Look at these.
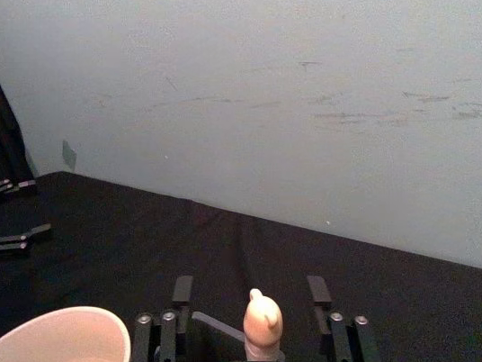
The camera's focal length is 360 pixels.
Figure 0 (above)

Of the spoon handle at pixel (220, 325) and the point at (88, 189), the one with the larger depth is the point at (88, 189).
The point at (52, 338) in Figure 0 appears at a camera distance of 29.9 cm.
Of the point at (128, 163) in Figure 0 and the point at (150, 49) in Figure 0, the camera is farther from the point at (128, 163) in Figure 0.
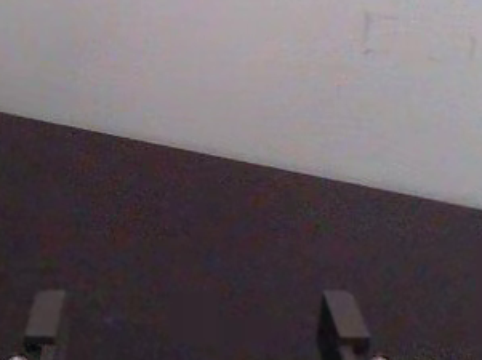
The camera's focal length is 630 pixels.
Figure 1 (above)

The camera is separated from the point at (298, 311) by 32.9 cm.
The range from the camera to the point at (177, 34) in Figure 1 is 38.9 cm.
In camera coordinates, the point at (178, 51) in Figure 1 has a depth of 39.6 cm.
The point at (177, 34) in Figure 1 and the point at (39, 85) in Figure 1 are 10.5 cm apart.
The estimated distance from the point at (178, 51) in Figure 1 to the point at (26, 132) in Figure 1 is 11.3 cm.
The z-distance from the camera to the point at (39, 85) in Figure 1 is 41.6 cm.
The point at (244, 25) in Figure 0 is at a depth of 41.7 cm.
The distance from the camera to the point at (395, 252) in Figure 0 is 41.4 cm.
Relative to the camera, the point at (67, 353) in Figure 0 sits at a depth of 30.3 cm.
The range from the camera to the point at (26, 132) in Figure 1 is 40.1 cm.
